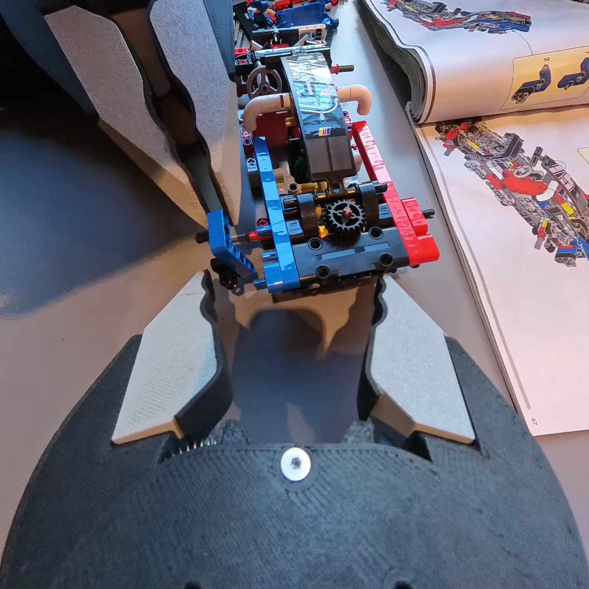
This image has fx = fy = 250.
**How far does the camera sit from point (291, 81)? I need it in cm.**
The camera is 13.5 cm from point (291, 81).

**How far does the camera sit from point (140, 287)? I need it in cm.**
The camera is 16.8 cm from point (140, 287).

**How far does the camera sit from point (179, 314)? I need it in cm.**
The camera is 9.7 cm from point (179, 314).

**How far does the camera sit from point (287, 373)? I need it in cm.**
The camera is 14.9 cm from point (287, 373).

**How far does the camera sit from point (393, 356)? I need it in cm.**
The camera is 8.0 cm from point (393, 356).

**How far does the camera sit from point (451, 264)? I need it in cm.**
The camera is 17.6 cm from point (451, 264).

